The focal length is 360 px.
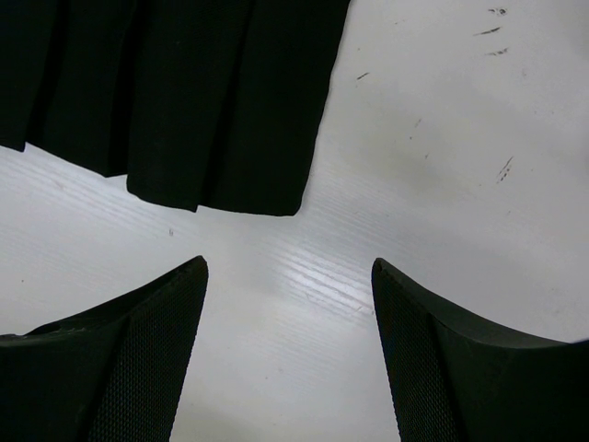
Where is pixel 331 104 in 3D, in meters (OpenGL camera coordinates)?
(0.018, 0.071, -0.225)

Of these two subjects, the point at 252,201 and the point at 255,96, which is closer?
the point at 255,96

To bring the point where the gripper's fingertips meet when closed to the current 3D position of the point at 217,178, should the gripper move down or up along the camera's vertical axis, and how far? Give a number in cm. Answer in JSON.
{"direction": "up", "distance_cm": 4.4}

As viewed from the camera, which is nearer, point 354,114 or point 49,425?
point 49,425

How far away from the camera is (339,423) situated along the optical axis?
0.317 m

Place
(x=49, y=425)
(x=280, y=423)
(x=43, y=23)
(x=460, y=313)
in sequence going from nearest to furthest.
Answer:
(x=49, y=425), (x=460, y=313), (x=43, y=23), (x=280, y=423)

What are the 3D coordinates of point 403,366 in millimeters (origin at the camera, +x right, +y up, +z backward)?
(28, -42, -101)

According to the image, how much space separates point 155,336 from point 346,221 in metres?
0.173

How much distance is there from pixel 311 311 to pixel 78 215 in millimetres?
177

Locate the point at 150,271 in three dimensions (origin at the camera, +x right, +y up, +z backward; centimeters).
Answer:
(-10.9, -3.8, -25.7)

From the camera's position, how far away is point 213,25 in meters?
0.190

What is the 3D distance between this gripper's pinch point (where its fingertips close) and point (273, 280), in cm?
12.0

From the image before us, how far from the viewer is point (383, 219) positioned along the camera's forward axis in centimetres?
25.4

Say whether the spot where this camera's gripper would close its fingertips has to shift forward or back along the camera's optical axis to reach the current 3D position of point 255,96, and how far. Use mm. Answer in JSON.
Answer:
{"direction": "forward", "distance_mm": 62}

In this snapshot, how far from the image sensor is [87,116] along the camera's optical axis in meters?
0.197

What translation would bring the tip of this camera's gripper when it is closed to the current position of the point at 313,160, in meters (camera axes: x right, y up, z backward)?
(0.013, 0.057, -0.088)

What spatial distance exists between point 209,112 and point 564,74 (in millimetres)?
222

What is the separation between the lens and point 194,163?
0.700 ft

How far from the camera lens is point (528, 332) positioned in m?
0.294

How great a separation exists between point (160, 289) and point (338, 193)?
160mm

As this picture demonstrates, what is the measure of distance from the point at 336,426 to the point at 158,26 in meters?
0.331

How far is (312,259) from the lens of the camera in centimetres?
26.1

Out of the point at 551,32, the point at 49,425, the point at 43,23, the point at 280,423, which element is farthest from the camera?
the point at 280,423

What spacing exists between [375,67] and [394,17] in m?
0.029

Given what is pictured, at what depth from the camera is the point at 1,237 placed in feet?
0.795

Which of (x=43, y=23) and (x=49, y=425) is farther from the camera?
(x=43, y=23)

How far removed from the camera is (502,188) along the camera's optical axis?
0.250 meters
